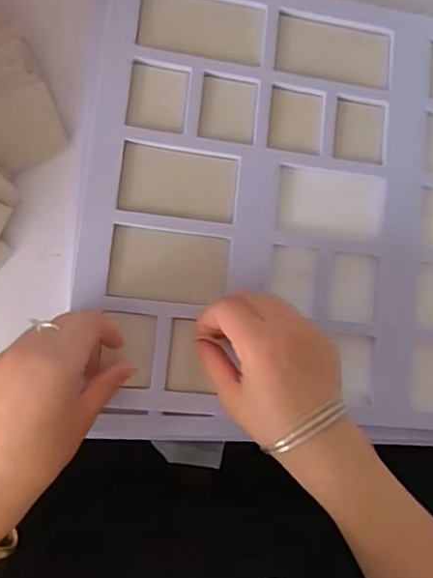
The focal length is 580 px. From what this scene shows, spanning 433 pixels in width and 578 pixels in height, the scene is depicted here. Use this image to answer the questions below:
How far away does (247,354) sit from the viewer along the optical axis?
14.21 inches

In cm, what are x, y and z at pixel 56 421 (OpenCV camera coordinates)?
(-9.6, 8.0, 35.1)

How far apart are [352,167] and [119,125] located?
188 mm

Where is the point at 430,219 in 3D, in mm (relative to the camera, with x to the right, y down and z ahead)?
(178, -58, 472)

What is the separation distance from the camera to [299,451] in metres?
0.358

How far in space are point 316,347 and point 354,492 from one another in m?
0.093

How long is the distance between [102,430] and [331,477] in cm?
16.9

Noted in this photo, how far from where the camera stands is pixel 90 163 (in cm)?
43.8

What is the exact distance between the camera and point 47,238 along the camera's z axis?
17.82 inches

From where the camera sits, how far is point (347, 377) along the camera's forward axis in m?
0.456

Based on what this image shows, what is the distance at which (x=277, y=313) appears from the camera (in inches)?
14.64

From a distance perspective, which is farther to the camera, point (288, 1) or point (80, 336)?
point (288, 1)

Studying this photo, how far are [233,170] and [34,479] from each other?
262 mm

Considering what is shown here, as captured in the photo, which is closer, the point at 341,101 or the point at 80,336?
the point at 80,336

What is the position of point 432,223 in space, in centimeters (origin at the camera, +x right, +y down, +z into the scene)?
(18.0, -5.4, 47.2)

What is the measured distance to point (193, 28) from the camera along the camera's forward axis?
0.460 m

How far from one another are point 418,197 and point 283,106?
0.438 ft

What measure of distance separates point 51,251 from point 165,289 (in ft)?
0.316

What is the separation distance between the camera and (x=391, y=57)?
1.567 feet

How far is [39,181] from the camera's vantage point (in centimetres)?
44.4

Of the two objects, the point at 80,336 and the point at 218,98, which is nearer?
the point at 80,336
